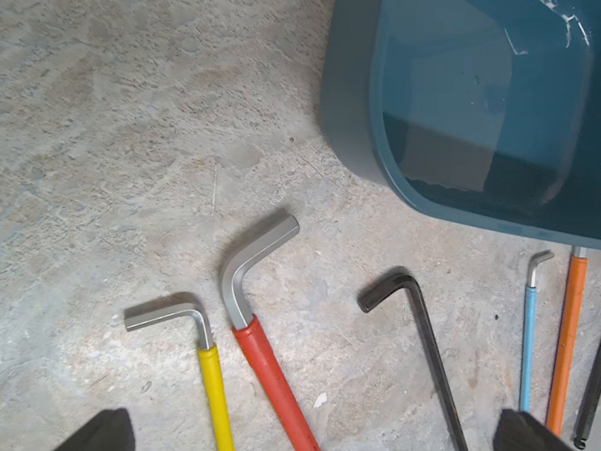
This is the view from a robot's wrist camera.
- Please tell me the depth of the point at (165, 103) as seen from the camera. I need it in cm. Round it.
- I'd say 17 cm.
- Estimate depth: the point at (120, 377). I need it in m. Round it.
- Approximately 0.18 m.
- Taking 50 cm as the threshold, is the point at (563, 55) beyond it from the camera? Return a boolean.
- False
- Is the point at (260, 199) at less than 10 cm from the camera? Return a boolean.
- False
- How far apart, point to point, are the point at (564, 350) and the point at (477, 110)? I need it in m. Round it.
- About 0.23 m, straight-line.
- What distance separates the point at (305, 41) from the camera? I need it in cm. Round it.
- 19 cm from the camera.
